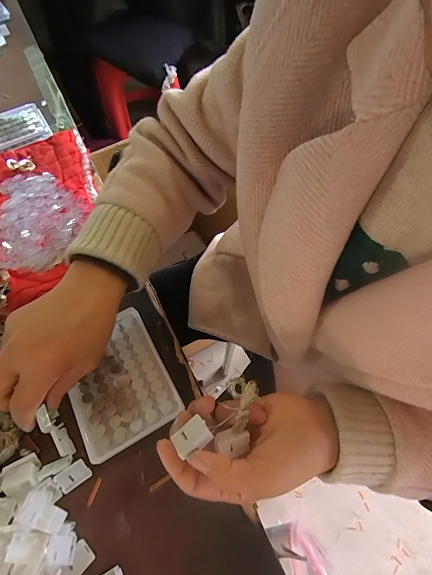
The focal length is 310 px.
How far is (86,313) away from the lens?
25.3 centimetres

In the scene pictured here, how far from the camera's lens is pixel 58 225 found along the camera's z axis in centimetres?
43.3

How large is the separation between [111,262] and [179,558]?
0.847ft

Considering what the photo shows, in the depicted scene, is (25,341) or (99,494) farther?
(99,494)

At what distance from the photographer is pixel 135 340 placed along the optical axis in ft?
1.12

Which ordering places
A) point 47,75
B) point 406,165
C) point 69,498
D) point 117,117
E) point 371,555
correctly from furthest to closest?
point 117,117, point 371,555, point 47,75, point 69,498, point 406,165

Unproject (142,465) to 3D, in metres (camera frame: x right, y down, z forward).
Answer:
(-0.070, 0.168, 0.296)

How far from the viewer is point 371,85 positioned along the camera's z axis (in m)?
0.17

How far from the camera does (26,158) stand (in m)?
0.50

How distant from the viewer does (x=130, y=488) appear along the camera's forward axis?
28.7 centimetres

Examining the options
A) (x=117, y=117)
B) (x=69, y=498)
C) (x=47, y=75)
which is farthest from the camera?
(x=117, y=117)

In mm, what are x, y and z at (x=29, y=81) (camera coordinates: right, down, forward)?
(-419, -464, 707)

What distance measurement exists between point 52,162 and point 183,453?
48.2 cm

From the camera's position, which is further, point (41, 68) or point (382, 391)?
point (41, 68)

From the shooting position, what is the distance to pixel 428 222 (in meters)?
0.19

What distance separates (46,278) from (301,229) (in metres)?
0.32

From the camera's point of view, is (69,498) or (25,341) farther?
(69,498)

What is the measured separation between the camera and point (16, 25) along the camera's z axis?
0.75 meters

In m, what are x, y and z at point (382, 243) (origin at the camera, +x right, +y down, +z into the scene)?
(0.116, -0.031, 0.219)

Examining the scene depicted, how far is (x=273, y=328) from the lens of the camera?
0.887 feet

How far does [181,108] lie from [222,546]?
39.8cm

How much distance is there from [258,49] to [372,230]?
145 mm
